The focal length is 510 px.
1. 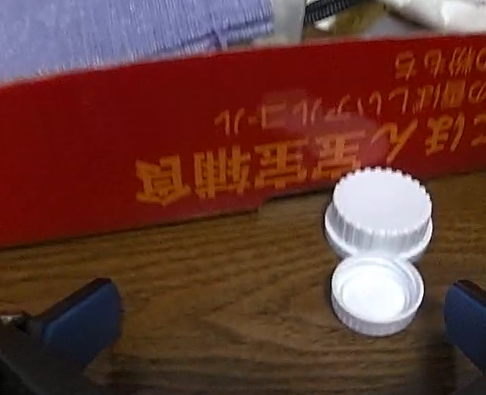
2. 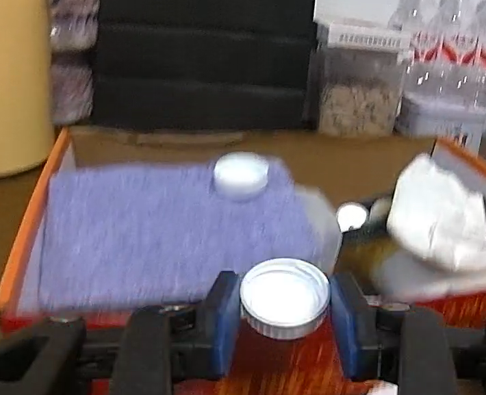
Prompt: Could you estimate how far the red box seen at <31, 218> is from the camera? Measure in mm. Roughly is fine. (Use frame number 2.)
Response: 249

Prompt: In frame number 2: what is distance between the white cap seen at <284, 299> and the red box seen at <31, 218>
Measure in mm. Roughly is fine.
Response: 166

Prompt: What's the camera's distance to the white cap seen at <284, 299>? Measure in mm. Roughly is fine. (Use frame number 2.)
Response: 137

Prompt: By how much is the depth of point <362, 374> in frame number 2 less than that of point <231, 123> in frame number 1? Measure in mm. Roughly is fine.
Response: 69

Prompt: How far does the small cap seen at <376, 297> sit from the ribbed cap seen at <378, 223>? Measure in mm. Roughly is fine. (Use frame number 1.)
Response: 28

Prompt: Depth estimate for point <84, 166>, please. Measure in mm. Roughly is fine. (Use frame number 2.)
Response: 390

